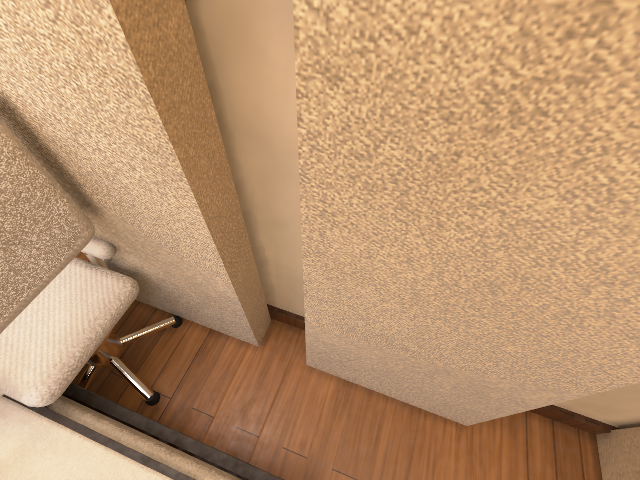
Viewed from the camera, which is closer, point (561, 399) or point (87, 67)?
point (87, 67)

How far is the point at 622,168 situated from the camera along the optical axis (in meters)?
0.410

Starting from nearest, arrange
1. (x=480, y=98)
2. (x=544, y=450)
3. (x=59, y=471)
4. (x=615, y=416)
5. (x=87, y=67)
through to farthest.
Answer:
(x=480, y=98) → (x=87, y=67) → (x=59, y=471) → (x=615, y=416) → (x=544, y=450)

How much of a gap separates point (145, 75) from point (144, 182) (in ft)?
1.147

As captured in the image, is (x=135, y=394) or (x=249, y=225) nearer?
(x=249, y=225)

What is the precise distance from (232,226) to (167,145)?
41.8 cm

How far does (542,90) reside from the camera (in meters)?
0.373

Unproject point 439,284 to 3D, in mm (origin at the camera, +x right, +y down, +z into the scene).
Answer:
(285, 106, 748)

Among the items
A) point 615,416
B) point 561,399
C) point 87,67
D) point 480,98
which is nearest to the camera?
point 480,98

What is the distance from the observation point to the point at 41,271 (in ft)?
3.084

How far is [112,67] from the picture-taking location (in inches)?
22.54

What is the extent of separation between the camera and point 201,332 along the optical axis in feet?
6.220

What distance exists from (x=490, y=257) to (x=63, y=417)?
1.618 meters

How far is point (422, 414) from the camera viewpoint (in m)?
1.669

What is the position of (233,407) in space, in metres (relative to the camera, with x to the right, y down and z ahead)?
(-0.460, 0.890, 1.666)

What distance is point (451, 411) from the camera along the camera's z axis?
1.533 meters

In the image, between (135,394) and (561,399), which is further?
(135,394)

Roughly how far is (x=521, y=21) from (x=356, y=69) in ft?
0.621

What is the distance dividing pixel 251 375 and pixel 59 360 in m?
0.889

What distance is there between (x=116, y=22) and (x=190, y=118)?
0.232 metres

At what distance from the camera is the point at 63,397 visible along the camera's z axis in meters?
1.397

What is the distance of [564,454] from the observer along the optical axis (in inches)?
62.23

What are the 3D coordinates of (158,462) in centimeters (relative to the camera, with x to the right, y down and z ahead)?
(-59.5, 82.0, 115.5)
